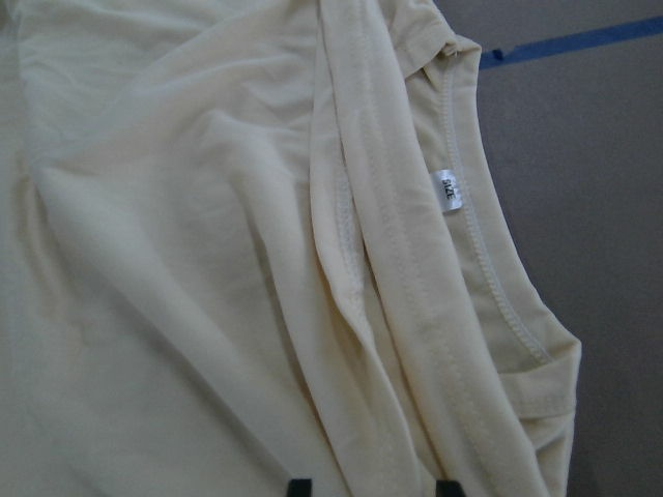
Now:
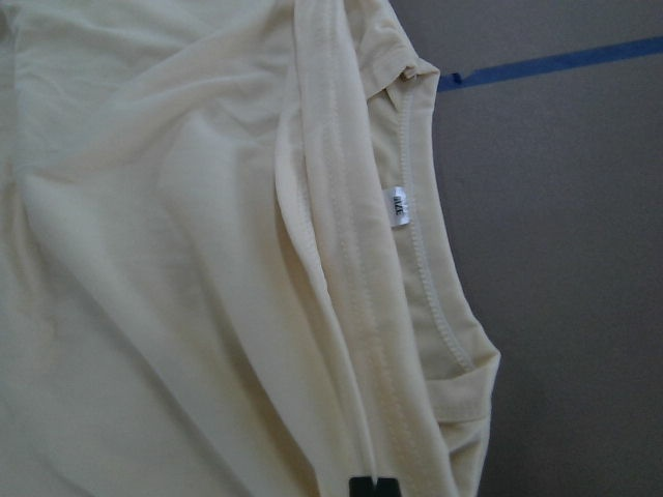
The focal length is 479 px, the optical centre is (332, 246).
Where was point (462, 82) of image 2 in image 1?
[504, 58]
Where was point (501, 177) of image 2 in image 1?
[557, 156]
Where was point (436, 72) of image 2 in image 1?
[478, 49]
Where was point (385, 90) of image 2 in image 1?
[423, 69]
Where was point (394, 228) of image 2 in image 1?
[445, 213]
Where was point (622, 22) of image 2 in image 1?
out of view
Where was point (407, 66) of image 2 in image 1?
[447, 43]
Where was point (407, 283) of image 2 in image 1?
[466, 270]
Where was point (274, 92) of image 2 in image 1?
[303, 73]
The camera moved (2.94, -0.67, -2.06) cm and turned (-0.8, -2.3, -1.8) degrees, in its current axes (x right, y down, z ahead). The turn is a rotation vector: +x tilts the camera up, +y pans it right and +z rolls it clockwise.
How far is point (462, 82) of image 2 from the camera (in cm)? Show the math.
Same point in image 1: (504, 58)
Lens distortion: small
Corrected for the turn = (504, 58) rotated by (0.8, 2.3, 1.8) degrees = (533, 53)
Disparity in x = 533 - 462 = 71 px
Pixels from centre = 533 - 332 = 201 px
Depth = (focal length * move right - pixels from centre * move ahead) / disparity = (479 * 2.94 - 201 * (-2.06)) / 71 = (1408.26 - (-414.06)) / 71 = 1822.32 / 71 = 25.7 cm
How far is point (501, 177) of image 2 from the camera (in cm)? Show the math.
Same point in image 1: (557, 156)
Lens distortion: small
Corrected for the turn = (557, 156) rotated by (0.8, 2.3, 1.8) degrees = (584, 155)
Disparity in x = 584 - 501 = 83 px
Pixels from centre = 584 - 332 = 252 px
Depth = (focal length * move right - pixels from centre * move ahead) / disparity = (479 * 2.94 - 252 * (-2.06)) / 83 = (1408.26 - (-519.12)) / 83 = 1927.38 / 83 = 23.2 cm
